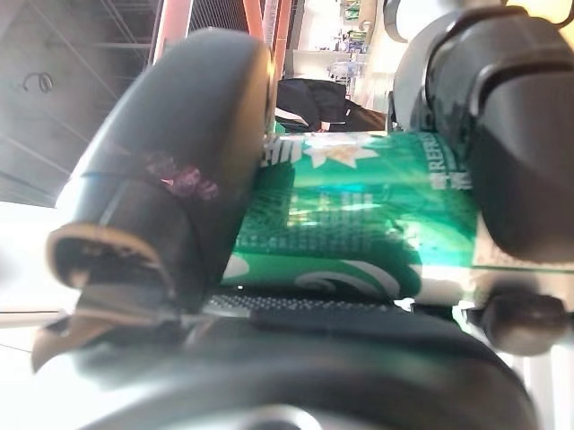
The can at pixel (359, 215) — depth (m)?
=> 0.070 m.
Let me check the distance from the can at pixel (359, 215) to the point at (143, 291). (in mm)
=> 52 mm.
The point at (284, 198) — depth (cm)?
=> 7.2 cm.
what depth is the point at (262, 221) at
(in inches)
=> 2.8 in.
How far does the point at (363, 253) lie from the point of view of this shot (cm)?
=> 7.0 cm.
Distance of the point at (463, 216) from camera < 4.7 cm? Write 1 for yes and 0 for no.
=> 0
